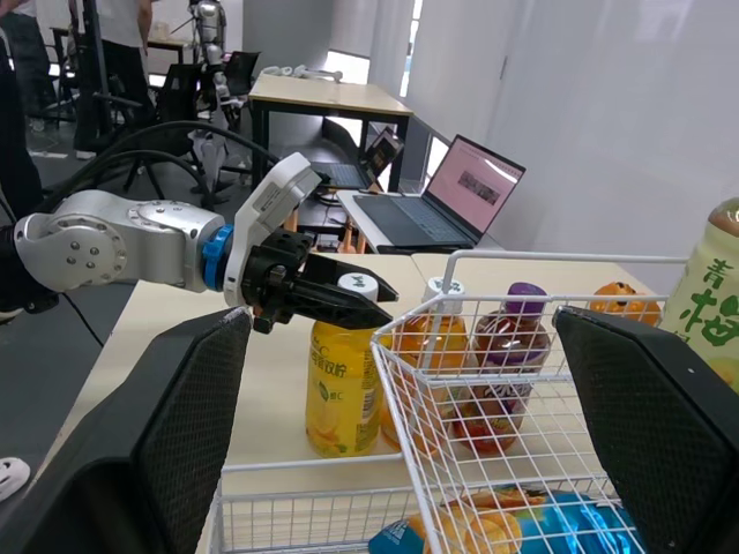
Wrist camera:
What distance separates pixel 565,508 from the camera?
~238 millimeters.

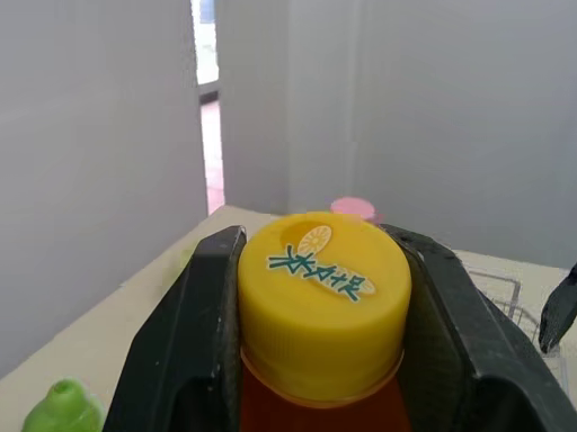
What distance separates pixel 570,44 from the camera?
~828 millimeters.

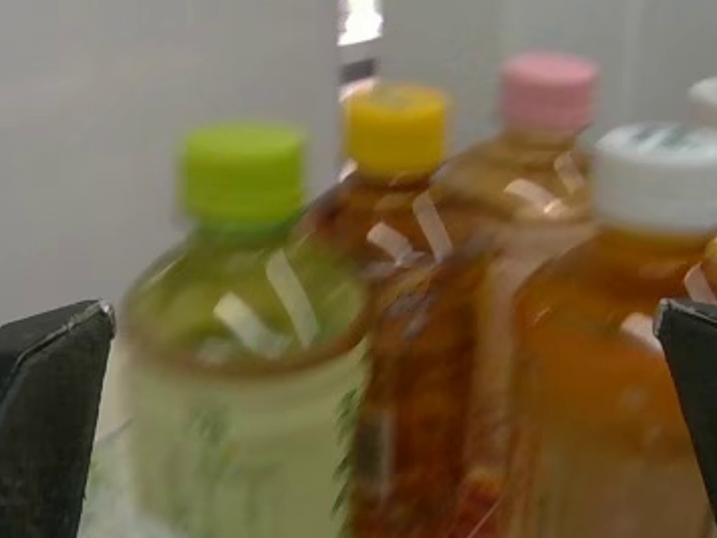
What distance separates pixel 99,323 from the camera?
~95 millimeters.

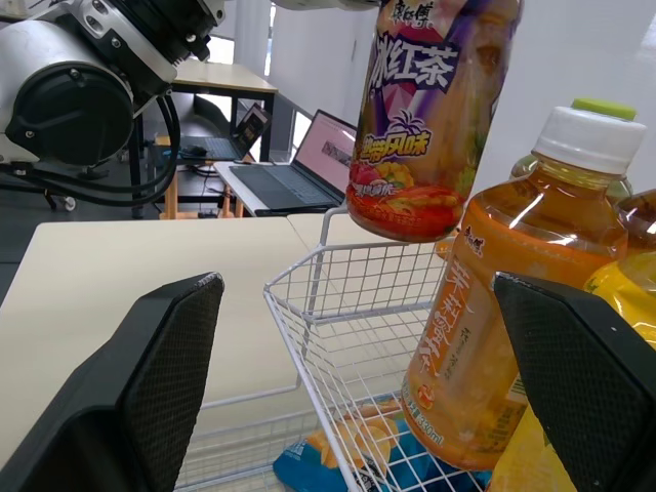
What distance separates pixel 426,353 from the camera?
~186 millimeters.

